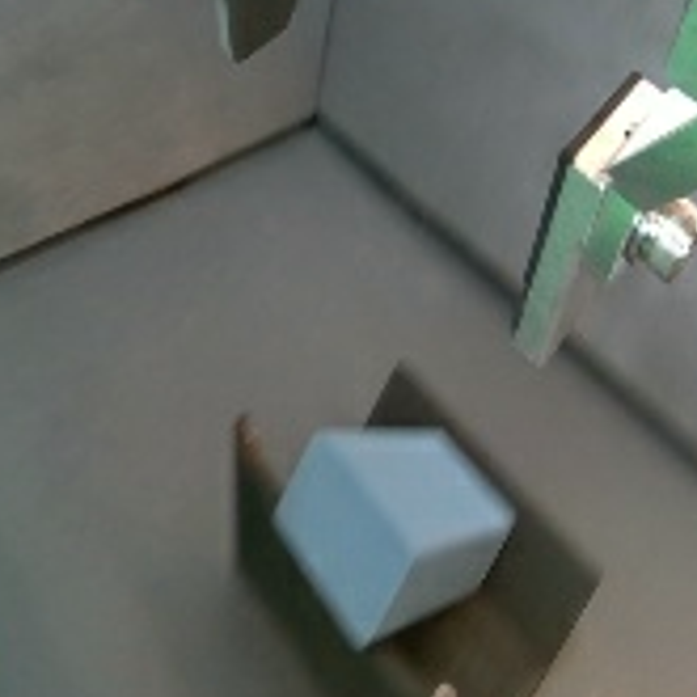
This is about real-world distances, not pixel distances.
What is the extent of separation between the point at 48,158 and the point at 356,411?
0.227m

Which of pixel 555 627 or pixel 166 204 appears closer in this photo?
pixel 555 627

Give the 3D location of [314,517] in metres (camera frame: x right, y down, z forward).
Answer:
(-0.012, 0.044, 0.237)

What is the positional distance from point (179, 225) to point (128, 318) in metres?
0.073

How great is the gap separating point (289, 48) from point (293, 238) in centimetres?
13.5

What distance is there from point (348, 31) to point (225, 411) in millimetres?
276

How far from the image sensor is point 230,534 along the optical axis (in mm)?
318

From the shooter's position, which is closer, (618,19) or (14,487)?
(14,487)

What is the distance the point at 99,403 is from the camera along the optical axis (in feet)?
1.151

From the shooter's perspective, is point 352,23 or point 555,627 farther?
point 352,23

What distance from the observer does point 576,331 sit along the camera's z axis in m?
0.406

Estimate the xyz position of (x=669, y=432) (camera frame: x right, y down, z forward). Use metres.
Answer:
(0.183, 0.036, 0.381)

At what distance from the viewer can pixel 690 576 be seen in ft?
1.096

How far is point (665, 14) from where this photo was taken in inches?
16.22

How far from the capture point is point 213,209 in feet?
1.487

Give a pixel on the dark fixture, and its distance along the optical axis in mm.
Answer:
(492, 682), 285 mm

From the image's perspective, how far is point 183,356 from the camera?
0.375 metres

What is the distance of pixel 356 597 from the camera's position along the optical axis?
0.740 feet
